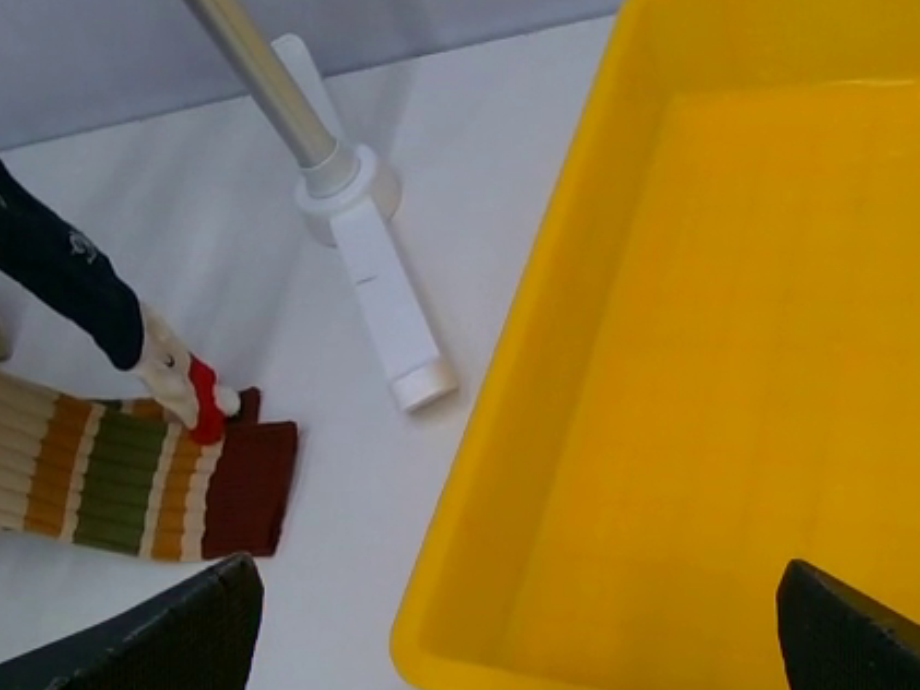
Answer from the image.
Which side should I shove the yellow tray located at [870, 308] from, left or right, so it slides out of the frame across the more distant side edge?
right

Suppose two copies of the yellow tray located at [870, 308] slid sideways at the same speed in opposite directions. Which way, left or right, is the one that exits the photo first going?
right

